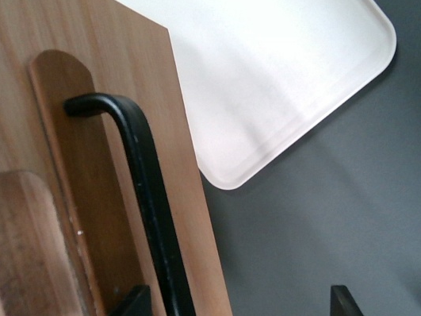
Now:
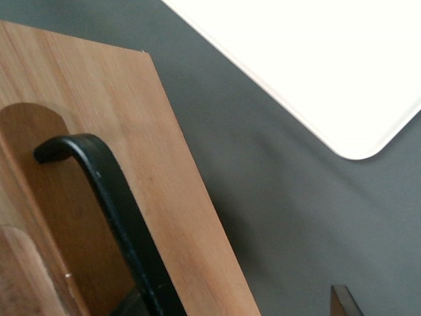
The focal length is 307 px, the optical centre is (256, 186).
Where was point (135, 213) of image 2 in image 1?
on the gripper
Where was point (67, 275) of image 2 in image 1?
moved
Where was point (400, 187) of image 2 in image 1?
[255, 218]
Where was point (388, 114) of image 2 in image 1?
[252, 158]
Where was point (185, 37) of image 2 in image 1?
hidden
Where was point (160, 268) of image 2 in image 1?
on the gripper
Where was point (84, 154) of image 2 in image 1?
moved
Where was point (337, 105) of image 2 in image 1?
[215, 141]
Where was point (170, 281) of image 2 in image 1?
on the gripper
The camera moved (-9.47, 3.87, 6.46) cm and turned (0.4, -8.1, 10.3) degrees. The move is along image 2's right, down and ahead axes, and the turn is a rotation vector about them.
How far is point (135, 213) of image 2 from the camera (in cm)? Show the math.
Match in image 1: it moves with the camera, so can't triangulate
Depth by eye ≈ 12.3 cm
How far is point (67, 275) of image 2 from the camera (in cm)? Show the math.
Match in image 1: it moved, so can't triangulate
Depth by eye ≈ 12.8 cm
